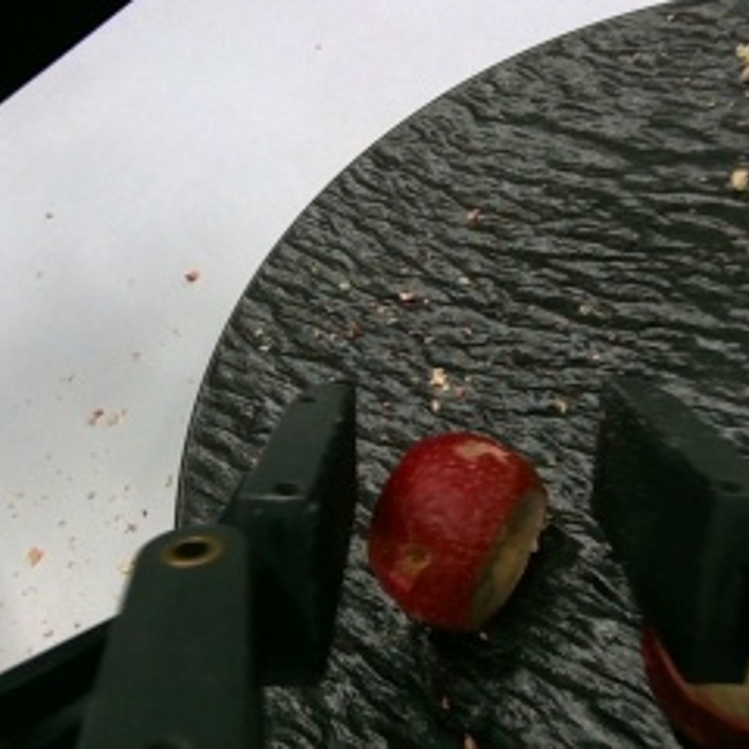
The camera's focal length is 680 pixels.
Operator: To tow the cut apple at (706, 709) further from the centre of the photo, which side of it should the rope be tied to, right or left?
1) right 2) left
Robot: 1
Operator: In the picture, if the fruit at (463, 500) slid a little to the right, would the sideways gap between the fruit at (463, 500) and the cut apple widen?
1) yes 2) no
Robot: 2
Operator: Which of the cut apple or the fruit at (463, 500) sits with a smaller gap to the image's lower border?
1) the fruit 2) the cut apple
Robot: 2
